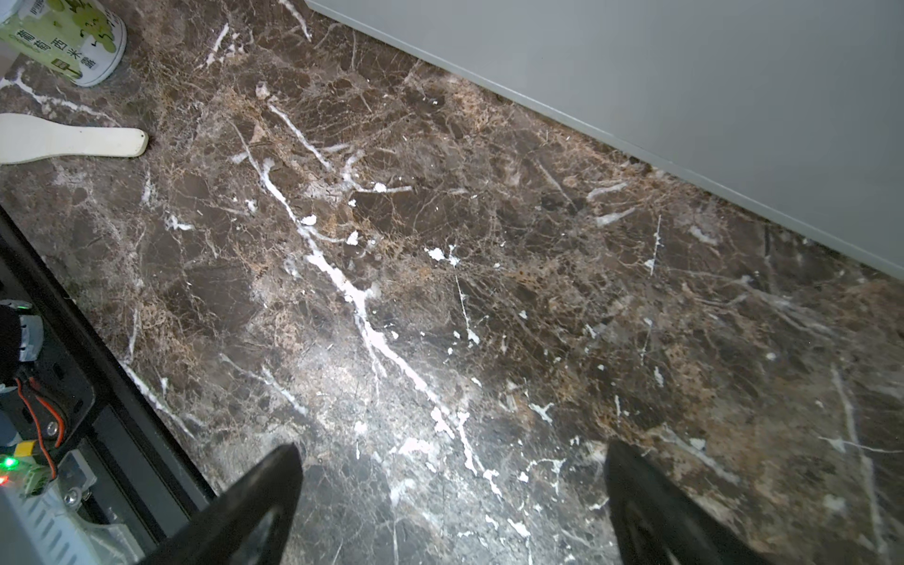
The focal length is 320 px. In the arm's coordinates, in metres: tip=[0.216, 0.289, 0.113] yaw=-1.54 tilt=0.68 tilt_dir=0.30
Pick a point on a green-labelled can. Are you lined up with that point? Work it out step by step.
Green-labelled can: at (83, 32)
Where the gripper would land if lowered vertically: (483, 399)
Error right in the picture: about -0.338 m
Error up in the picture: about 0.282 m
Picture right, in the arm's axes = (cos(yaw), sin(yaw)) = (cos(-1.54), sin(-1.54)) = (0.031, -1.000)
Picture up, in the arm's axes = (-sin(yaw), cos(yaw)) = (1.000, 0.031)
Move = error right * picture right + error up * picture up = -0.338 * (0.031, -1.000) + 0.282 * (1.000, 0.031) = (0.272, 0.347) m
Target = tip + move = (0.216, 0.289) + (0.272, 0.347) = (0.488, 0.636) m
Length of the move = sqrt(0.272^2 + 0.347^2) = 0.441 m
Lined up (within 0.02 m)? 0.441 >= 0.02, so no
